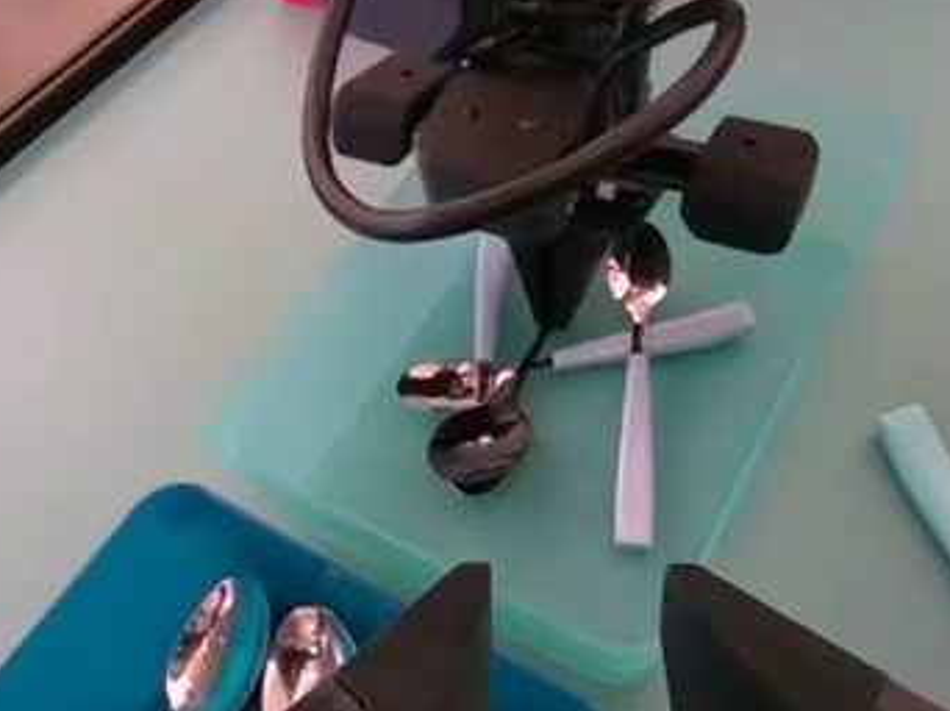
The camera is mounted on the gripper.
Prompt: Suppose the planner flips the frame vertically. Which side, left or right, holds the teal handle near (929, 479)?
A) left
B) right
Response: B

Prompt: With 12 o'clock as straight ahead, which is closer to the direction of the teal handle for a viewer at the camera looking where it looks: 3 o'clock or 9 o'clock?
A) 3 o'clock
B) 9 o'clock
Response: A

